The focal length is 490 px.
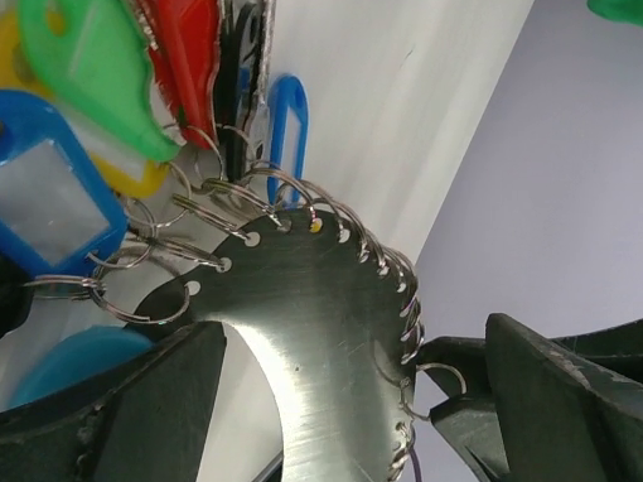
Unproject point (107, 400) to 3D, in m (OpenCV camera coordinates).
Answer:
(-0.036, 0.027, 0.085)

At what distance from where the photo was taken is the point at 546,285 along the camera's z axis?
622 millimetres

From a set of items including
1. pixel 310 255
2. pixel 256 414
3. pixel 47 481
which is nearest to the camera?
pixel 47 481

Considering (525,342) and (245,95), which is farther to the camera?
(245,95)

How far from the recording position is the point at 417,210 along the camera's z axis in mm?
472

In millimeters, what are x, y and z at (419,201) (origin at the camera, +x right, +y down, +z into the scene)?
(92, -37, 458)

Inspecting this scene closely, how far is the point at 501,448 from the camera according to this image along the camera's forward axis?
0.506ft

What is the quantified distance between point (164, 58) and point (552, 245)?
24.01 inches

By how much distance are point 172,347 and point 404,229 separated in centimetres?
36.1

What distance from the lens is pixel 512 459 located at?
11.5 cm

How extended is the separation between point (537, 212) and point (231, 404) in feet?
1.659

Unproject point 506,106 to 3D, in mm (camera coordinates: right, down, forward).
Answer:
(236, -172, 618)

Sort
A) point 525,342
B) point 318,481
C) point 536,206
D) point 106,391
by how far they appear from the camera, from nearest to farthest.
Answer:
1. point 106,391
2. point 525,342
3. point 318,481
4. point 536,206

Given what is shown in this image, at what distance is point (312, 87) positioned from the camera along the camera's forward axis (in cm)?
17.6

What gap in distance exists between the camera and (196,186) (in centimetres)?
13.7

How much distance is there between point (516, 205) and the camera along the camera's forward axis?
0.626 meters

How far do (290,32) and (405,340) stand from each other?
100 mm

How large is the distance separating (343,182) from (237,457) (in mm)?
181

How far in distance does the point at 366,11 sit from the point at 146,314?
137 millimetres

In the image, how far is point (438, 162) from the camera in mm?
459

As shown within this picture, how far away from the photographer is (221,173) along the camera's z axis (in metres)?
0.138

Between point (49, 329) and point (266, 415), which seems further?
point (266, 415)

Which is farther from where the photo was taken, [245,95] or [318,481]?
[318,481]
